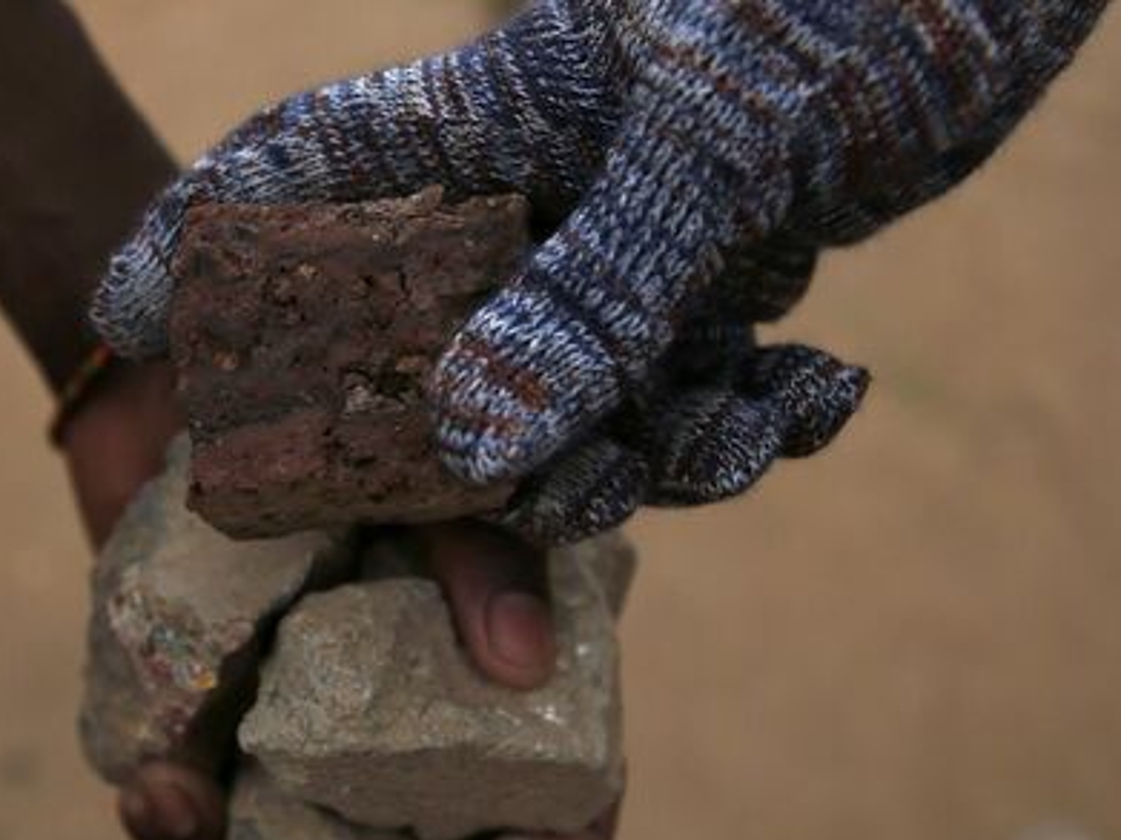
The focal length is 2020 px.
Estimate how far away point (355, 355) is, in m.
0.49
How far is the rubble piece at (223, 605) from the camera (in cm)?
56.4
